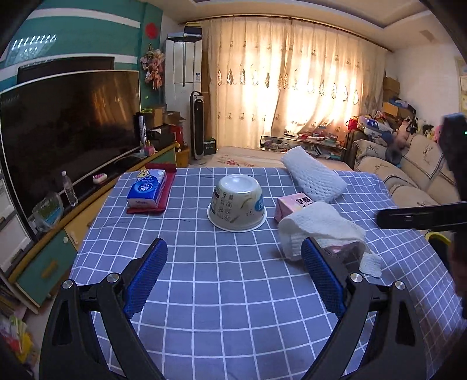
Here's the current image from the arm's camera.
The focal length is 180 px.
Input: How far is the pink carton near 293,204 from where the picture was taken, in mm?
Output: Its depth is about 237 millimetres.
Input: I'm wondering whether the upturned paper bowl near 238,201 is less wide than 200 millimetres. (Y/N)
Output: Y
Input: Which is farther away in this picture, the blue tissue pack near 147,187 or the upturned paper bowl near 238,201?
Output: The blue tissue pack.
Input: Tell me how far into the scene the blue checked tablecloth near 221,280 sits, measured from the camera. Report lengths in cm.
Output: About 17.5 centimetres from the camera.
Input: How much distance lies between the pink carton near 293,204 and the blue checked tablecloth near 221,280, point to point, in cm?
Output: Close to 13.7 centimetres.
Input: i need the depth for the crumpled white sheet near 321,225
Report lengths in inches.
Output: Looks like 7.4 inches.
